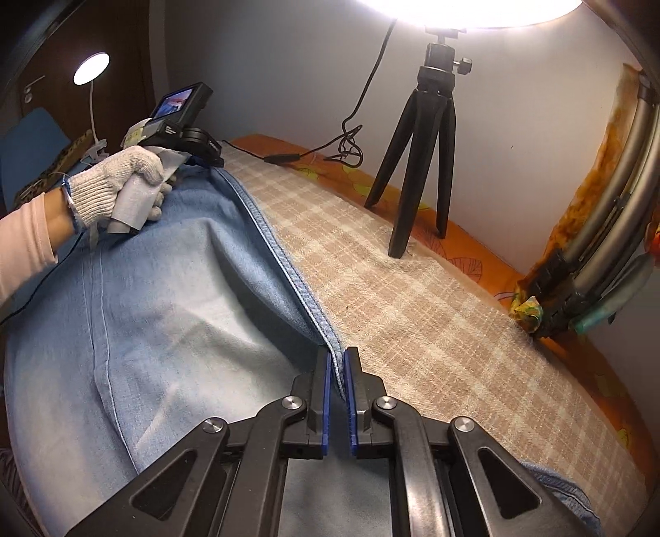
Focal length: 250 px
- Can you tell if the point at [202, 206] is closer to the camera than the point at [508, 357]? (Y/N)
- N
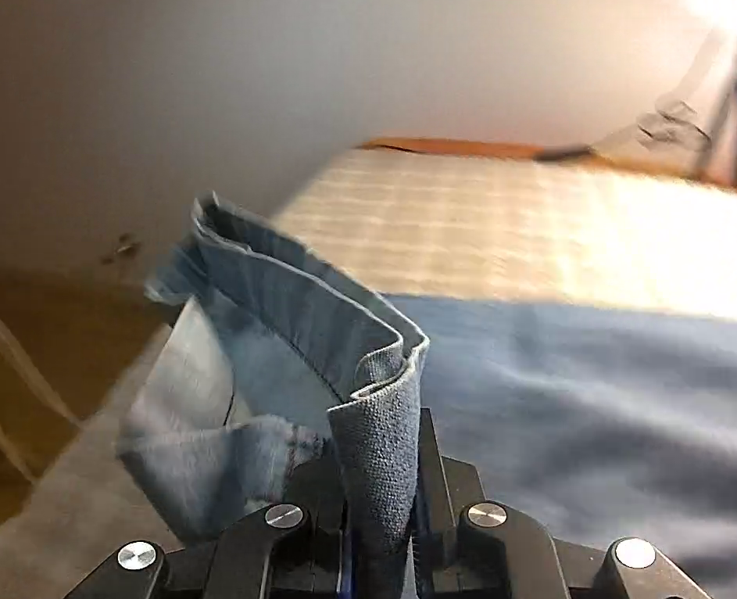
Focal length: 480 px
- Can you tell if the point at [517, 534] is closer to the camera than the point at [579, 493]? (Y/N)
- Y
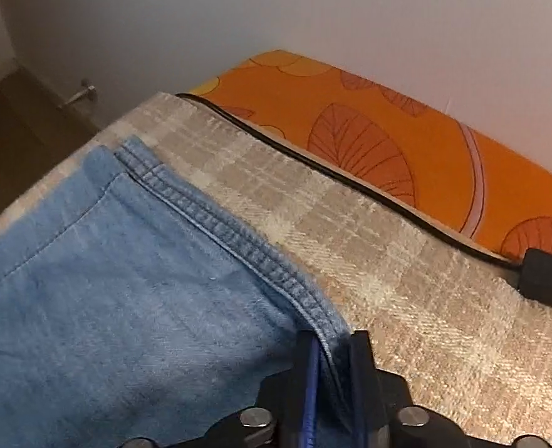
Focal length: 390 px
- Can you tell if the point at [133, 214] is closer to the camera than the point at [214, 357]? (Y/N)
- N
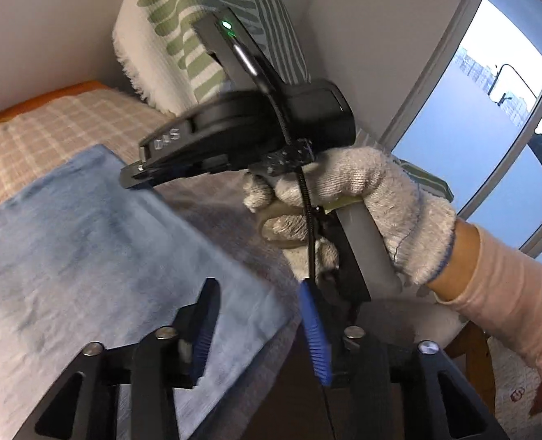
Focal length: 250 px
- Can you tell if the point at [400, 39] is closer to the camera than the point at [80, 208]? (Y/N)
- N
